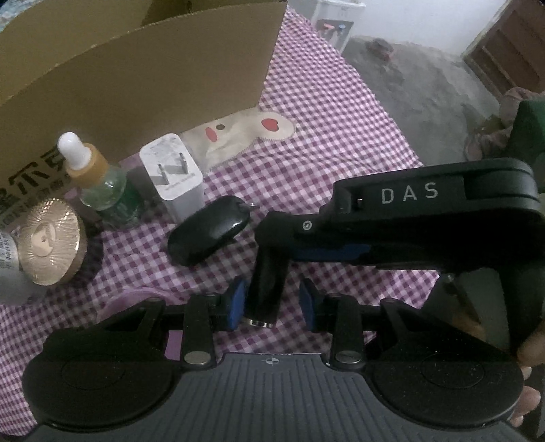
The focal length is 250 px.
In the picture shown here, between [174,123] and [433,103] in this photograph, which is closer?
[174,123]

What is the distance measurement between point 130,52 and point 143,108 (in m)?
0.050

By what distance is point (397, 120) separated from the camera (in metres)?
0.966

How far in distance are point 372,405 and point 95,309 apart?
7.04 inches

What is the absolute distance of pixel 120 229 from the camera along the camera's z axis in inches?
6.34

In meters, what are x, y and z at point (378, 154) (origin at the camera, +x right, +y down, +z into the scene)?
(0.105, -0.070, 0.233)

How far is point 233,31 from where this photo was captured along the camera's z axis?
124 mm

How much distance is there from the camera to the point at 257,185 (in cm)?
19.6

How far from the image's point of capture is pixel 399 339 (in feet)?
0.214

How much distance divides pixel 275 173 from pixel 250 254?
0.068 metres

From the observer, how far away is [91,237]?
0.143 metres

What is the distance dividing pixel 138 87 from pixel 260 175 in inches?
4.46

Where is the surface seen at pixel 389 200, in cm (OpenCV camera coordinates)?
(3.9, -0.8, 8.0)

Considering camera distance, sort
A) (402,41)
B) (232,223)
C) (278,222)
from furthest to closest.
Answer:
(402,41) → (232,223) → (278,222)

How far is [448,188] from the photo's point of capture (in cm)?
6.6

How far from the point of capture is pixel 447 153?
0.995 meters

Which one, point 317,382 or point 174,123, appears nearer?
point 317,382

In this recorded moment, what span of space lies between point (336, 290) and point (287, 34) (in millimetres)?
317

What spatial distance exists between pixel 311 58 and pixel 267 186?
0.194 meters

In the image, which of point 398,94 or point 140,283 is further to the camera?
point 398,94

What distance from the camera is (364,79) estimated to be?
1015mm

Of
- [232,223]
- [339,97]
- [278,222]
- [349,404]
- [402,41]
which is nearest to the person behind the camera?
[349,404]

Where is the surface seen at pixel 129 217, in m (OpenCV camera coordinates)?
(-0.095, -0.004, 0.150)
